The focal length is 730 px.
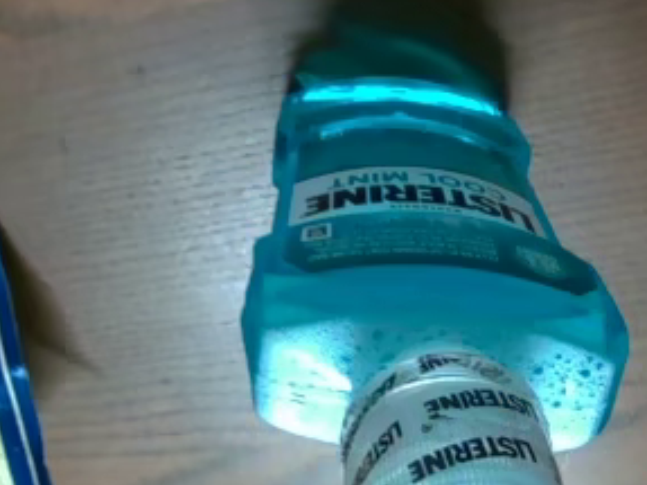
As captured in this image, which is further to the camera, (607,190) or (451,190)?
(607,190)

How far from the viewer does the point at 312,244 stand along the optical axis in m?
0.14

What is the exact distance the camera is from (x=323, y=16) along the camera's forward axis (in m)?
0.23

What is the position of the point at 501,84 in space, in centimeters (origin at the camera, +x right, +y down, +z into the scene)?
(5.8, -5.1, 23.7)

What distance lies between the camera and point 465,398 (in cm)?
10.7

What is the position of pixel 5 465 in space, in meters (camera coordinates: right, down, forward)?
(-0.111, 0.079, 0.258)

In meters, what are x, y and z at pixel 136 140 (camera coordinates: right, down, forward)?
(-0.063, -0.034, 0.250)

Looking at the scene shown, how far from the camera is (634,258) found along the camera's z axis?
26.5 cm

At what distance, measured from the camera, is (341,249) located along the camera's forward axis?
0.14 metres

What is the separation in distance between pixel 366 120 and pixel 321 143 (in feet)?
0.05

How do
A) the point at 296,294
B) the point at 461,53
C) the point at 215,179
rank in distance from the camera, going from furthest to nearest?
the point at 215,179, the point at 461,53, the point at 296,294

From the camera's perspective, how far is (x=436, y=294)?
12.4cm

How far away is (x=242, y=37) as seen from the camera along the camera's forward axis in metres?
0.23

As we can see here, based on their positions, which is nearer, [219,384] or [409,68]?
[409,68]

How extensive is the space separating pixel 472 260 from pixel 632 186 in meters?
0.15

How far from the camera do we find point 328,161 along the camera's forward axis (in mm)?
176

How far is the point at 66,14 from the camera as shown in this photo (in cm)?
23.1

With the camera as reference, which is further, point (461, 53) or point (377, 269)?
point (461, 53)

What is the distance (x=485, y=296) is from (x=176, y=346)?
0.19 metres

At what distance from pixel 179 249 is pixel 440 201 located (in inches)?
5.54

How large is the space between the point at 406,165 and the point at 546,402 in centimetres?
6.4

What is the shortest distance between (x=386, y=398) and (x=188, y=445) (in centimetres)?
22.0

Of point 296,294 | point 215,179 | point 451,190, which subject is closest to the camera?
point 296,294
